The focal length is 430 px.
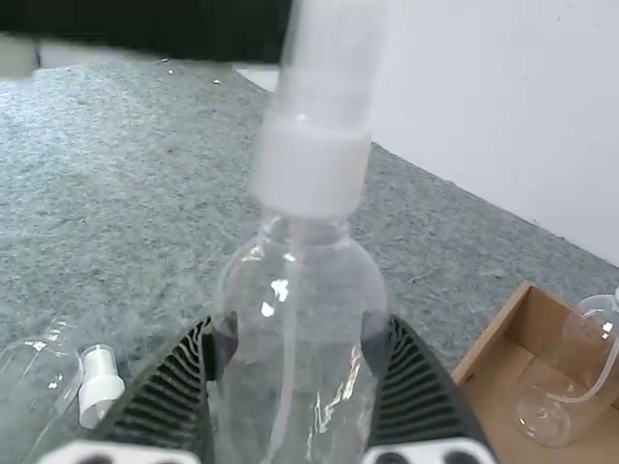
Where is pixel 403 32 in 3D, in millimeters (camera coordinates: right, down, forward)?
(89, -209, 456)

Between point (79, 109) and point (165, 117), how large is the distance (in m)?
0.08

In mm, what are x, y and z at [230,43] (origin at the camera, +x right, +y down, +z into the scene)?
(-23, -50, 115)

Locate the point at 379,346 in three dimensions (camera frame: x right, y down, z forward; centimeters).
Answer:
(1.6, 3.0, 11.4)

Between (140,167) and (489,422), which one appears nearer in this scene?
(489,422)

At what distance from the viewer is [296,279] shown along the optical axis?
10.8cm

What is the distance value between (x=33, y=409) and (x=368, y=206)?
293mm

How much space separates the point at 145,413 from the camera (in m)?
0.08

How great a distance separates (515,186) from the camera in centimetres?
44.6

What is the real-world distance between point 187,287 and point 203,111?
257mm

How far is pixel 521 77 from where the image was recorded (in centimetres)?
40.2

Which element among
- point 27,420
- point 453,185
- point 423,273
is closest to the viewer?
point 27,420

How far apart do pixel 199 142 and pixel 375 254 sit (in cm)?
21.1

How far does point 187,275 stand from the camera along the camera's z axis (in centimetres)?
30.2

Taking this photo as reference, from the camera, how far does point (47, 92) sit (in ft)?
1.50

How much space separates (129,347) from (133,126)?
26.0 cm

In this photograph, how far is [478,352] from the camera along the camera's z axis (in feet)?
0.86

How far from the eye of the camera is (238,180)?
39.8 cm

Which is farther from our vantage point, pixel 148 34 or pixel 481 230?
pixel 481 230

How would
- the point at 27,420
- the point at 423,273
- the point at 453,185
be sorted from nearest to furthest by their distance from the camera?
the point at 27,420
the point at 423,273
the point at 453,185

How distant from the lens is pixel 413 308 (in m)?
0.32

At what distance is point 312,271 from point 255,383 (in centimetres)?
3.2

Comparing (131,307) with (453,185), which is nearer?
(131,307)
